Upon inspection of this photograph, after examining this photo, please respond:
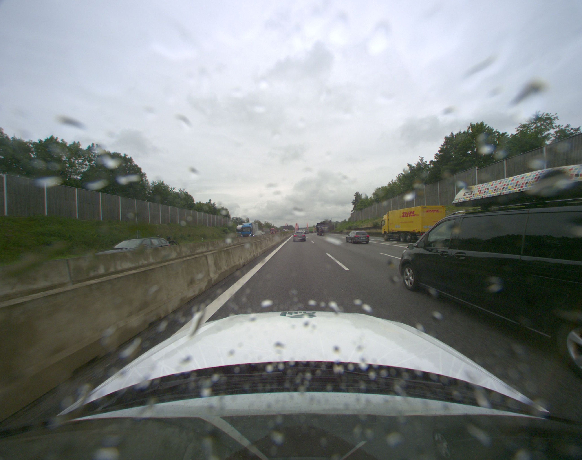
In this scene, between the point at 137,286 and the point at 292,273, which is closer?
the point at 137,286

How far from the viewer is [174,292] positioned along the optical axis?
4.36 metres

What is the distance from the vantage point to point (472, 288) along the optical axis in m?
3.46

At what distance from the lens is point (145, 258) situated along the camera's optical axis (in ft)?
30.8

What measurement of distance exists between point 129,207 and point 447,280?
5427cm

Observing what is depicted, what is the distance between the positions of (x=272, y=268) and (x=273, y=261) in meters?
2.23

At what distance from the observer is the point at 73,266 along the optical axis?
636 cm

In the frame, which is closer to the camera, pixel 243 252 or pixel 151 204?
pixel 243 252

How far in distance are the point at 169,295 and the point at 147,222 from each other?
54.4 meters

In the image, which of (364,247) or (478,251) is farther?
(364,247)

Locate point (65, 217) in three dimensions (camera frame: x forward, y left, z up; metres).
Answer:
(30.86, 32.52, 1.49)

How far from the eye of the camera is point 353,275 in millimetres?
7165

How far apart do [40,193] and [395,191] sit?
70062 millimetres

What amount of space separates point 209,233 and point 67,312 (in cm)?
7403

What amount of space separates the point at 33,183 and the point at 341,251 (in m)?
39.8

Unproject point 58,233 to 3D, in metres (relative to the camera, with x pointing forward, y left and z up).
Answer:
(26.47, 28.72, -0.52)

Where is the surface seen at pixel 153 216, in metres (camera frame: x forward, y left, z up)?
(51.25, 33.24, 2.80)

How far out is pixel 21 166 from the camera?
95.3 feet

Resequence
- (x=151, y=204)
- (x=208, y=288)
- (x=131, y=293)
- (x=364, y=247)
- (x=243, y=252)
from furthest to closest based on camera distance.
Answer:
(x=151, y=204) → (x=364, y=247) → (x=243, y=252) → (x=208, y=288) → (x=131, y=293)

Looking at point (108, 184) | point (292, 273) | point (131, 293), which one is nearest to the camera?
point (131, 293)

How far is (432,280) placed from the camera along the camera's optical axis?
178 inches

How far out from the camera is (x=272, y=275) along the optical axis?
7.37 meters

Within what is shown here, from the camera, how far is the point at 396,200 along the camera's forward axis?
180 feet
